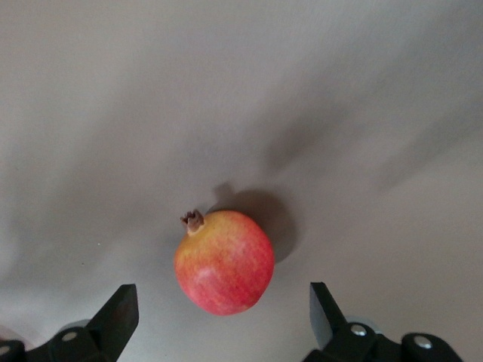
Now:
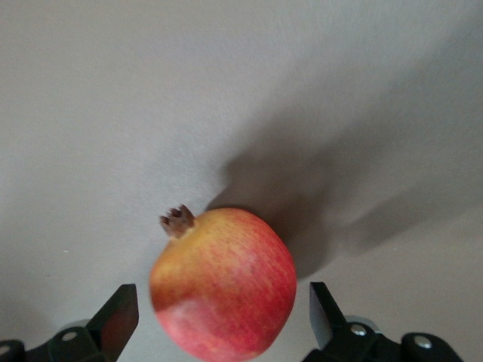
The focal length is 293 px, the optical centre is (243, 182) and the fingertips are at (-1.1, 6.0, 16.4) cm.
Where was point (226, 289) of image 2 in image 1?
[227, 264]
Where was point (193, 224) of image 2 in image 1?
[203, 222]
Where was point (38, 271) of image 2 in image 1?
[75, 260]
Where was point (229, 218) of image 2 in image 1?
[228, 218]
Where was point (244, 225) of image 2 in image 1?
[237, 222]
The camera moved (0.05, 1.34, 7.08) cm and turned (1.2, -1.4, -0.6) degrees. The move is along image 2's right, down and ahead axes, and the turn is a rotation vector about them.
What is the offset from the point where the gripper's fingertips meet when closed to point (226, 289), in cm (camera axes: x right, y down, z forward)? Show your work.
Match in image 1: (227, 264)
Lens distortion: small
Corrected for the turn = (227, 264) rotated by (-1.2, 1.4, 0.6) degrees = (233, 270)
Shift in y = 270 - 289 = -19 px
Pixels from centre = 270 - 182 = 88 px
Depth = (focal length × move down - pixels from centre × move ahead) / shift = (293 × 1.34 - 88 × 7.08) / (-19) = (392.62 - 623.04) / (-19) = -230.42 / (-19) = 12.1 cm
Right of the camera = (x - centre x) × depth / focal length = (226 - 243) × 12.1 / 293 = -0.7 cm
Down from the camera = (y - centre y) × depth / focal length = (289 - 182) × 12.1 / 293 = 4.4 cm
Offset = (right, down, depth) - fingertips = (-0.7, 4.4, 12.1) - (-1.1, 6.0, 16.4) = (0.4, -1.6, -4.3) cm
Between the fingers? no
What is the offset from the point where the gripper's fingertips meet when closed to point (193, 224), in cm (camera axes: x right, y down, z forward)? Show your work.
Match in image 1: (203, 222)
Lens distortion: small
Corrected for the turn = (203, 222) rotated by (-1.2, 1.4, 0.6) degrees = (210, 228)
Shift in x = 210 - 193 = 17 px
Pixels from centre = 210 - 243 = -33 px
Depth = (focal length × move right - pixels from centre × move ahead) / shift = (293 × 0.05 - (-33) × 7.08) / 17 = (14.65 - (-233.64)) / 17 = 248.29 / 17 = 14.6 cm
Right of the camera = (x - centre x) × depth / focal length = (193 - 243) × 14.6 / 293 = -2.5 cm
Down from the camera = (y - centre y) × depth / focal length = (224 - 182) × 14.6 / 293 = 2.1 cm
Offset = (right, down, depth) - fingertips = (-2.5, 2.1, 14.6) - (-1.1, 6.0, 16.4) = (-1.4, -3.9, -1.8) cm
Between the fingers? no
